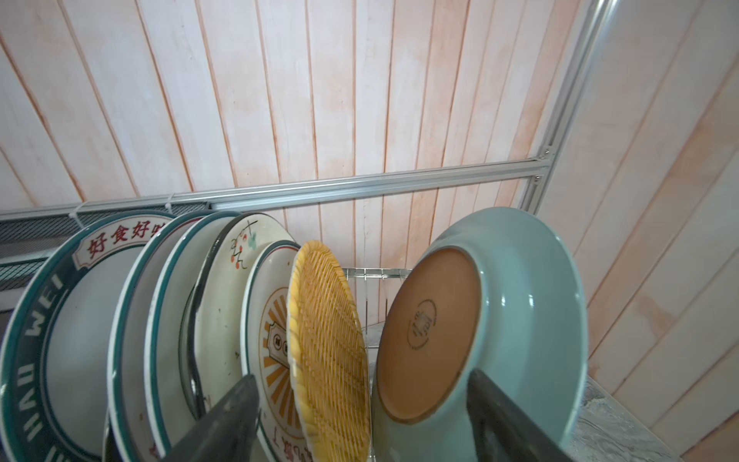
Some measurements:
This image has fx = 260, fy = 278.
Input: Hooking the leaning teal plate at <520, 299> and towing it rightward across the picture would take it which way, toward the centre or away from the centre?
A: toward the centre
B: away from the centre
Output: B
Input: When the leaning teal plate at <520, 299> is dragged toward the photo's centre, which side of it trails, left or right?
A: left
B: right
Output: B
